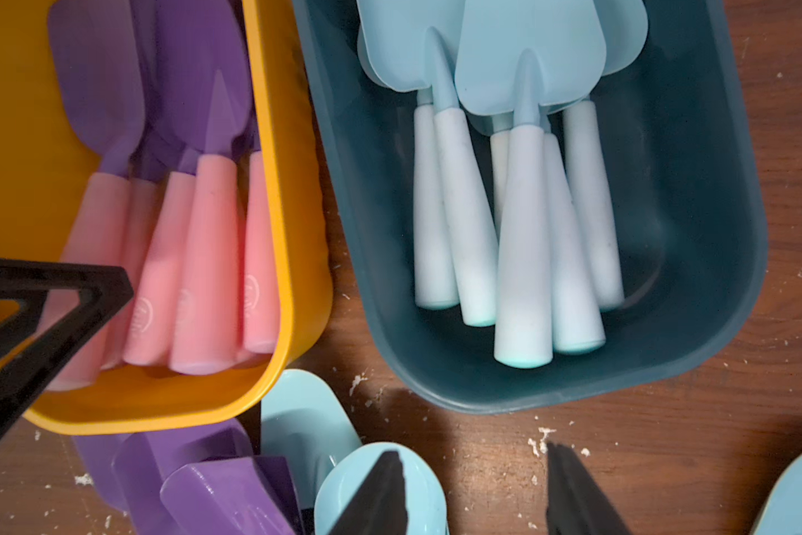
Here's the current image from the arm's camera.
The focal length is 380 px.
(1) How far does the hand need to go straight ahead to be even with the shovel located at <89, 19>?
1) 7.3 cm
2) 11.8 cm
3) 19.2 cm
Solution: 3) 19.2 cm
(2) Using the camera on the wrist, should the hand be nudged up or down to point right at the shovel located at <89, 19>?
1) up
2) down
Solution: 1) up
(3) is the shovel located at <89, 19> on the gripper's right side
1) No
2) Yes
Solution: 1) No
